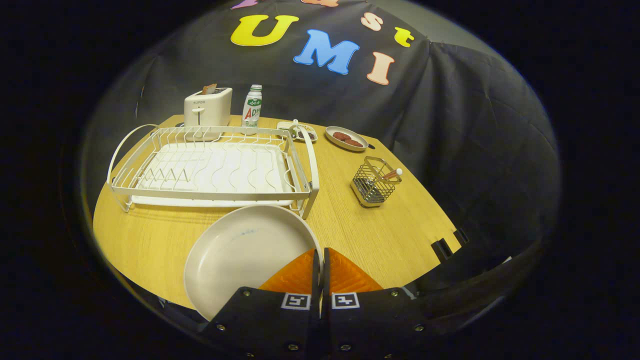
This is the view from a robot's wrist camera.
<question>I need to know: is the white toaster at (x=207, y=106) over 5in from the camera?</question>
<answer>Yes.</answer>
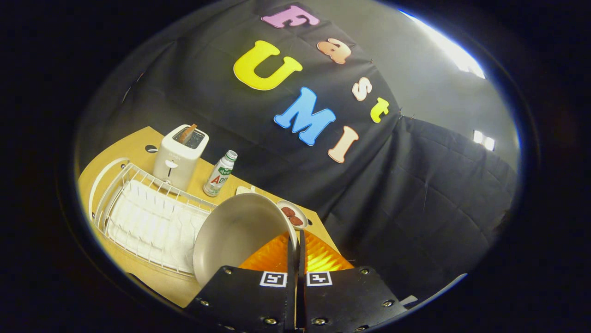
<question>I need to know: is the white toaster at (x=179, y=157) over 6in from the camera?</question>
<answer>Yes.</answer>
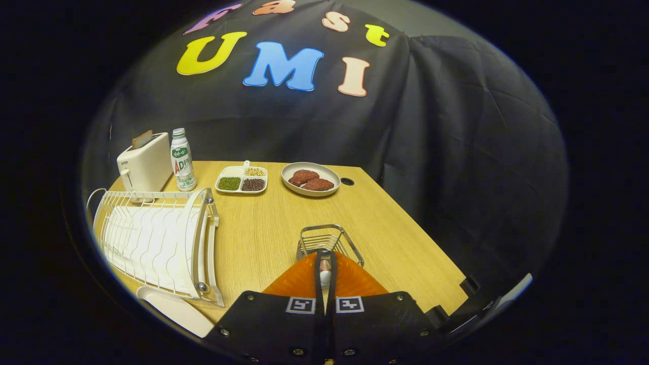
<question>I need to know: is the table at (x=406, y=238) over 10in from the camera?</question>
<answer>Yes.</answer>
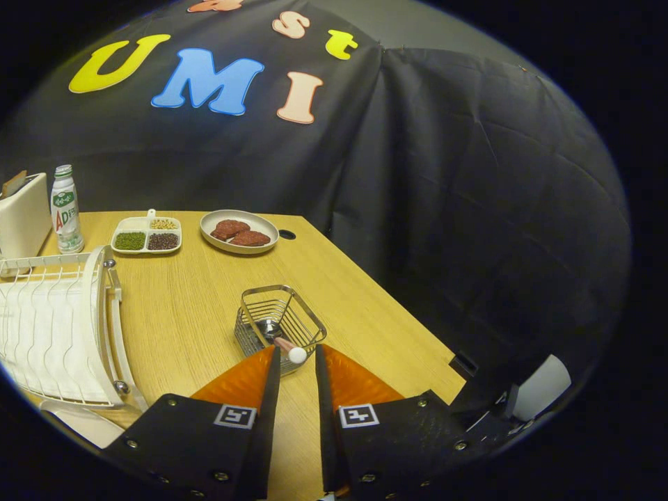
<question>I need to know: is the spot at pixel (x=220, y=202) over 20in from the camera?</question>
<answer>Yes.</answer>
